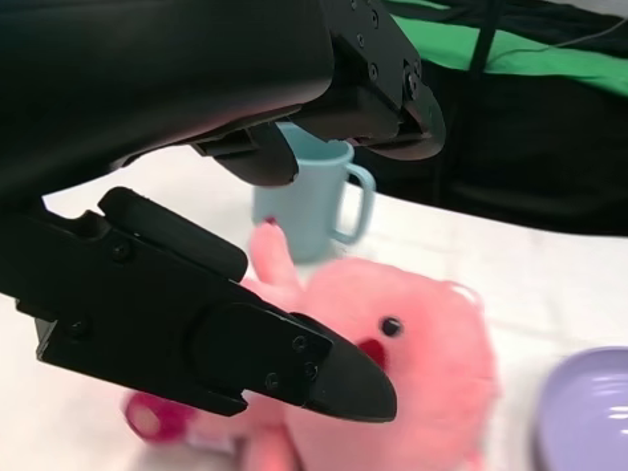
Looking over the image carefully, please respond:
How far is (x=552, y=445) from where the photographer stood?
11.96 inches

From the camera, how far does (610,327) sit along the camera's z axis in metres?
0.420

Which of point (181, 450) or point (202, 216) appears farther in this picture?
point (202, 216)

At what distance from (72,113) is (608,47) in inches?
44.30

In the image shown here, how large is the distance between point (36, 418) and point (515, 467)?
27.1cm

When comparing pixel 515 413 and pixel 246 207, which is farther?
pixel 246 207

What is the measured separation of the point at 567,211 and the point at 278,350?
32.45 inches

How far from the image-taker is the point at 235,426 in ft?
0.896

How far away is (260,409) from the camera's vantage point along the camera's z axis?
0.881 feet

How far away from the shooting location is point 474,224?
0.543 meters

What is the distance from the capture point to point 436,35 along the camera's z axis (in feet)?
2.647

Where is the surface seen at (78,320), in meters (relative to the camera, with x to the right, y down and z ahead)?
(-0.039, 0.014, 0.089)

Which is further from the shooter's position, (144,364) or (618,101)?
(618,101)

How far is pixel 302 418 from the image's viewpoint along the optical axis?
24.2cm

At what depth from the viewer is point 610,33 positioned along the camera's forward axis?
1.011 m

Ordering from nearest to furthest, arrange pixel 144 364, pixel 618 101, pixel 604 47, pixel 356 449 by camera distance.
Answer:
1. pixel 144 364
2. pixel 356 449
3. pixel 618 101
4. pixel 604 47

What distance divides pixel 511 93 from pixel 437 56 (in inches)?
5.18

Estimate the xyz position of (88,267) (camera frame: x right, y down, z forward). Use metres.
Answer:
(-0.037, 0.005, 0.089)

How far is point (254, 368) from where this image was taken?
0.110 meters

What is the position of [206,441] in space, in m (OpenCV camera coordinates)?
(-0.056, 0.107, 0.278)

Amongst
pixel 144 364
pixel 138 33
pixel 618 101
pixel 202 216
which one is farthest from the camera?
pixel 618 101

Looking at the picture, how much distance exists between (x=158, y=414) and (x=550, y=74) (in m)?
0.743

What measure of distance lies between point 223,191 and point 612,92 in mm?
600
